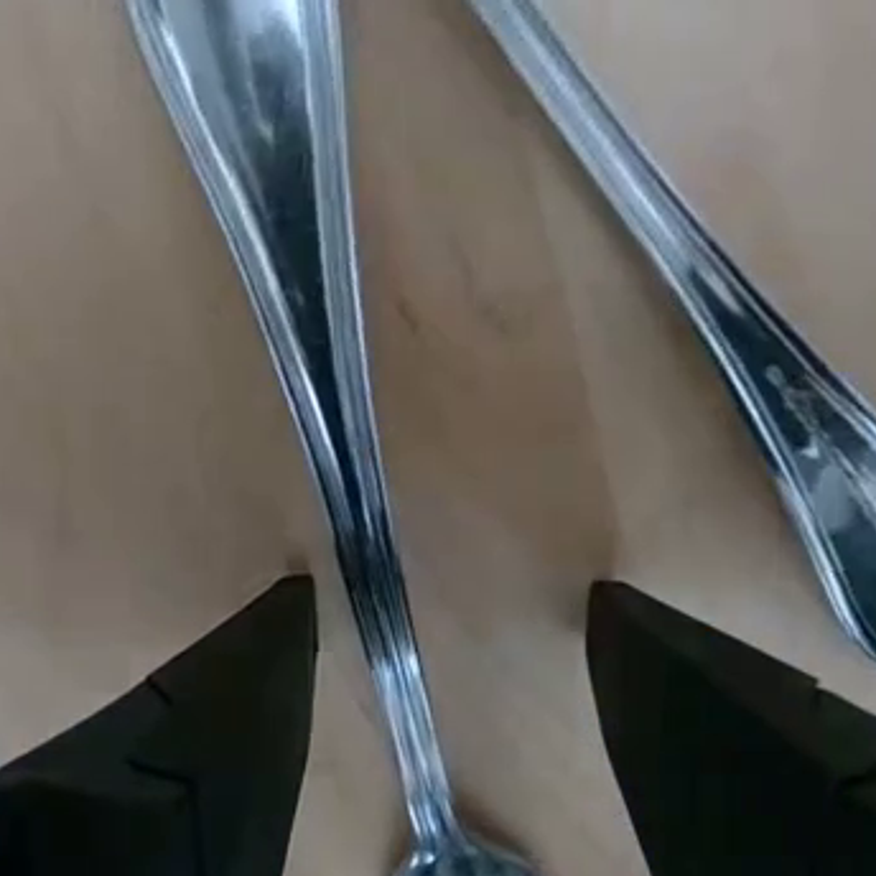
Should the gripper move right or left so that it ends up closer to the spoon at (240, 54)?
Left
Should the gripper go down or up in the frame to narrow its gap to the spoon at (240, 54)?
Up
